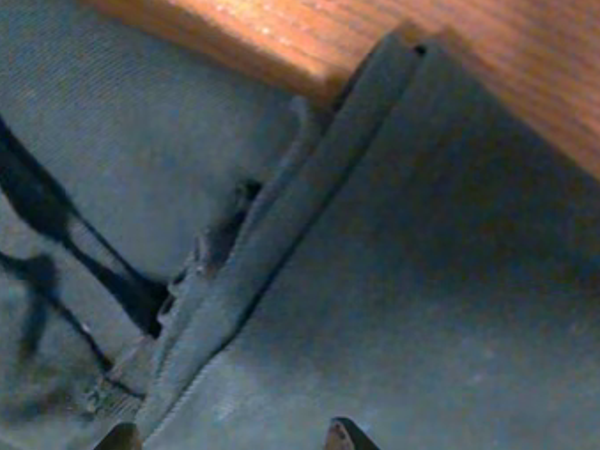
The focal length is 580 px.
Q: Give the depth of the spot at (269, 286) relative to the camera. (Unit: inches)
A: 5 in
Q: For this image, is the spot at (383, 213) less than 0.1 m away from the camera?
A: No
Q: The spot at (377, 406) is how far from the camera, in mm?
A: 153 mm
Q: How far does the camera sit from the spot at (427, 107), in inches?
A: 6 in
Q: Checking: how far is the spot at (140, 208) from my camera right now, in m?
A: 0.14 m
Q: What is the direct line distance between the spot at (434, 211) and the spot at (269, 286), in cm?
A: 4 cm
